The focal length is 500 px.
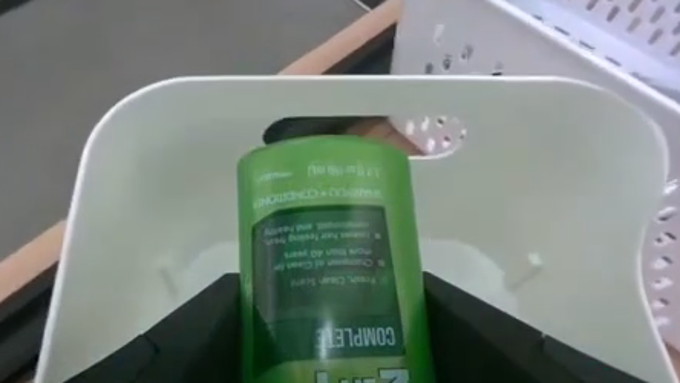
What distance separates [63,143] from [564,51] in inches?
48.35

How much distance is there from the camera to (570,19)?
26.3cm

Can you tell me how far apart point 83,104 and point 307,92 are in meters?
1.249

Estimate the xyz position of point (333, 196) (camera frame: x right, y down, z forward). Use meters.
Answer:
(-0.002, 0.001, 0.091)

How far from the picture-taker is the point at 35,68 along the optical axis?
48.36 inches

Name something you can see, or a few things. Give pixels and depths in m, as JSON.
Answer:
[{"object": "bright green bottle", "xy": [328, 308], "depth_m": 0.082}]

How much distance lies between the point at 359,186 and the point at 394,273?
0.017 m

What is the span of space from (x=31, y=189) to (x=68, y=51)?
16.63 inches

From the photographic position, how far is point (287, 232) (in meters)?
0.089

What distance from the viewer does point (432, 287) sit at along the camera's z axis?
0.097 metres

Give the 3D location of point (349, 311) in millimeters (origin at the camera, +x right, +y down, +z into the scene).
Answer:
(1, 20, 83)

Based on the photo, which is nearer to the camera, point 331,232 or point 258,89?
point 331,232

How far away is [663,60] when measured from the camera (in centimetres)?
25.0

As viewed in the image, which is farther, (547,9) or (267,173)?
(547,9)

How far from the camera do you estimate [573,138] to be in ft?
0.444

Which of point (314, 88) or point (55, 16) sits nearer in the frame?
point (314, 88)

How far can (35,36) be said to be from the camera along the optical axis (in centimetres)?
128.2

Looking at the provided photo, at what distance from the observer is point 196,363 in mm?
64
